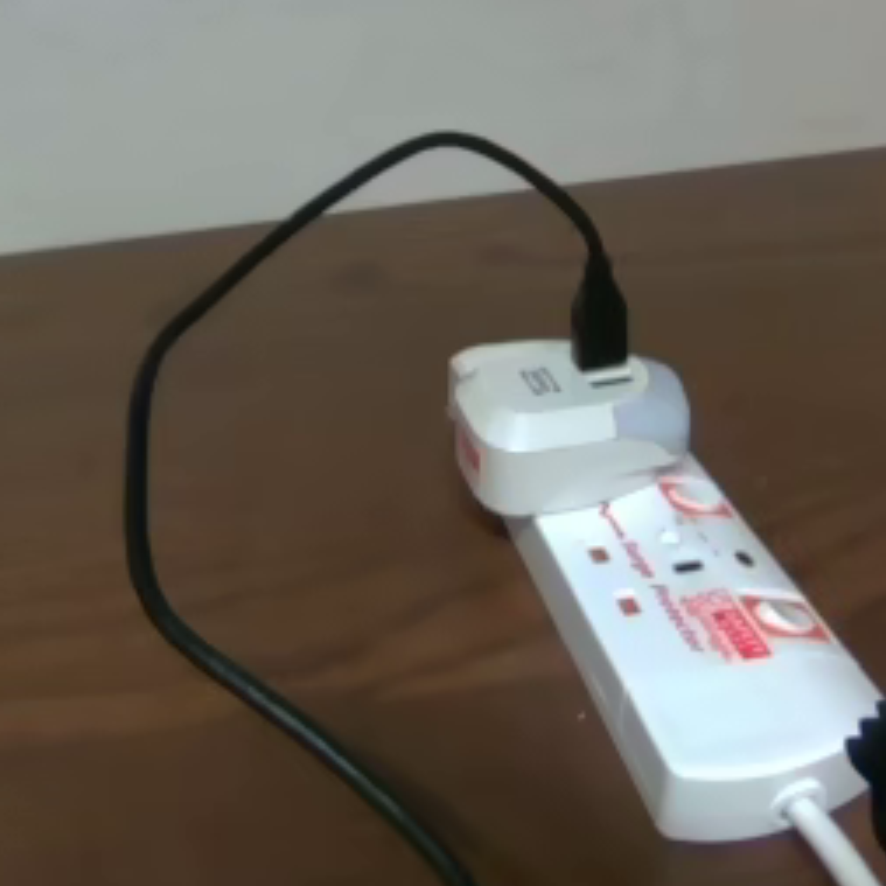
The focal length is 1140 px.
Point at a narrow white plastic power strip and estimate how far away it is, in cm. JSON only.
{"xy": [730, 688], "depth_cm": 28.6}
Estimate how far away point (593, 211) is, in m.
0.604
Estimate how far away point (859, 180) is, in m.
0.615
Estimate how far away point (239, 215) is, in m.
0.618
